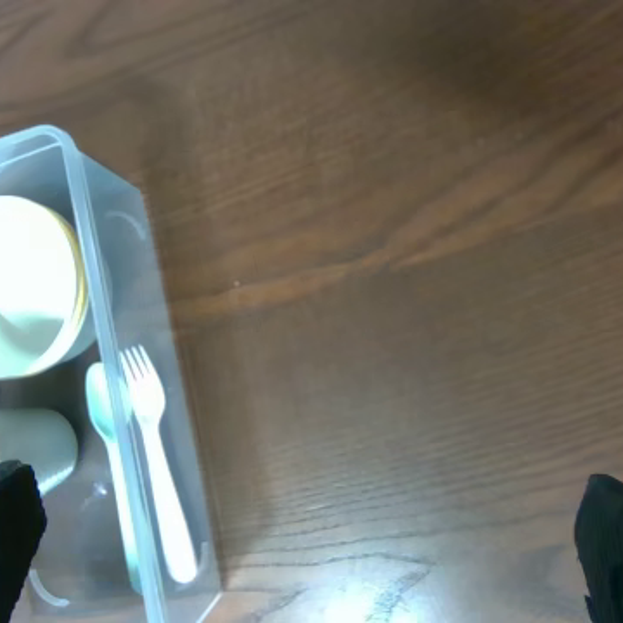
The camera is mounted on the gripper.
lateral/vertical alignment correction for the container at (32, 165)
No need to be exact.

Left by 161 mm; up by 11 mm

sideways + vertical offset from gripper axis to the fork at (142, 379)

Left by 110 mm; down by 132 mm

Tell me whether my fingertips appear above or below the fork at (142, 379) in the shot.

Below

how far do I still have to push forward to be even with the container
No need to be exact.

264 mm

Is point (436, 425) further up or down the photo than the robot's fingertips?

Up

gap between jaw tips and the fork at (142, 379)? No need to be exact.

309 mm

